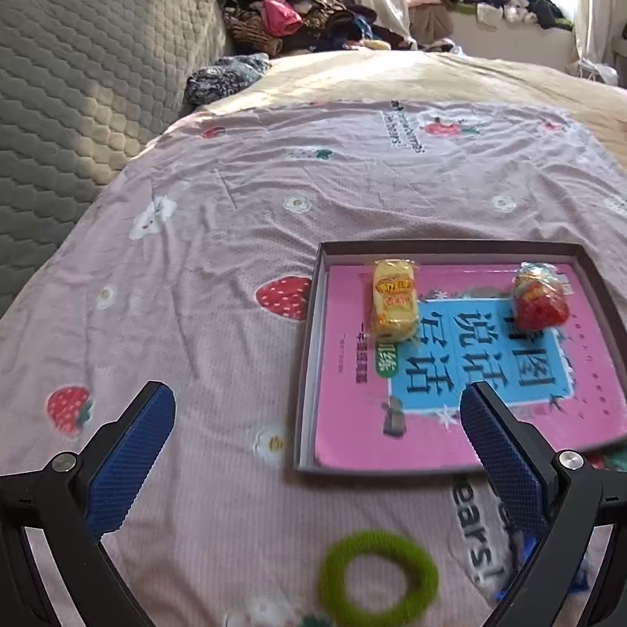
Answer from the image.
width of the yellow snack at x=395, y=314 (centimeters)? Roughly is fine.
Roughly 4 centimeters
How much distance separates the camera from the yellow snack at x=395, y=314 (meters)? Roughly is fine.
Roughly 0.30 meters
